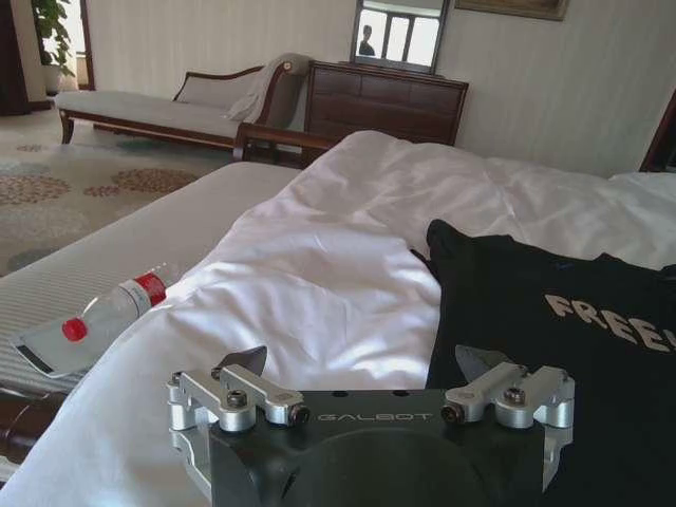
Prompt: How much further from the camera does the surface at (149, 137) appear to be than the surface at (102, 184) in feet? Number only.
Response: 3.4

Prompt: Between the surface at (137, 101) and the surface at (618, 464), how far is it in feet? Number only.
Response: 12.4

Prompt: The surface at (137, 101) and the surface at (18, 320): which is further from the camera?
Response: surface at (137, 101)

